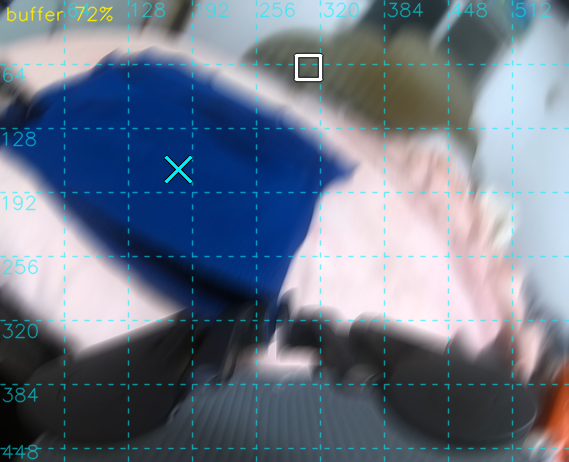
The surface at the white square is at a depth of 1.34 metres.
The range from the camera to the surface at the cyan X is 0.18 metres.
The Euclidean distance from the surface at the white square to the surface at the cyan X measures 1.51 metres.
